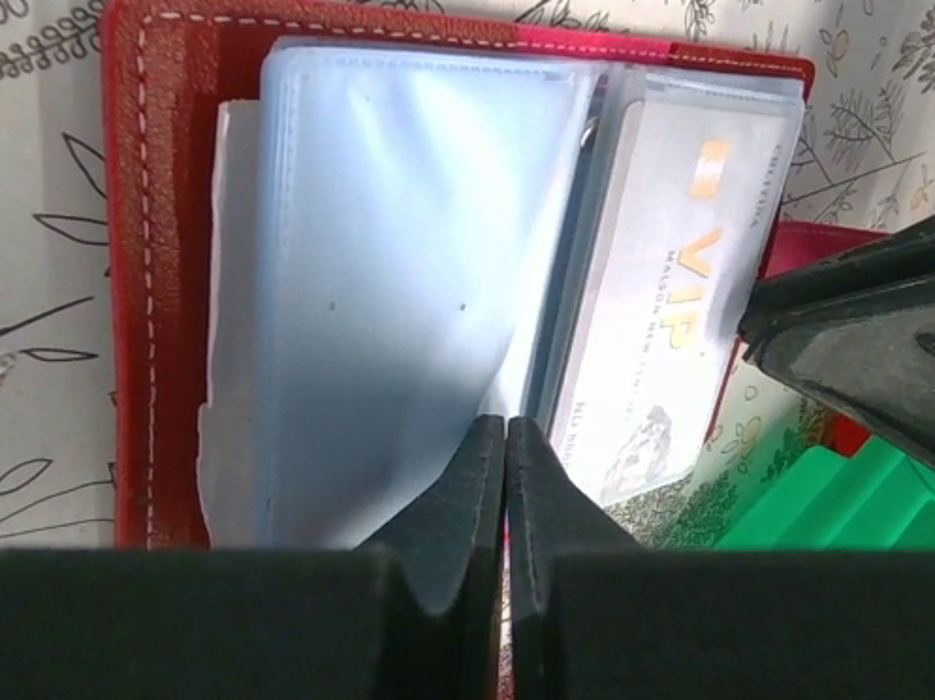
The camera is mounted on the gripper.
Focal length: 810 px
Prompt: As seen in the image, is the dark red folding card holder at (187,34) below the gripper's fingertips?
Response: no

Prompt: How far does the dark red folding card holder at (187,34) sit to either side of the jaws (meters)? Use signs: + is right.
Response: -0.034

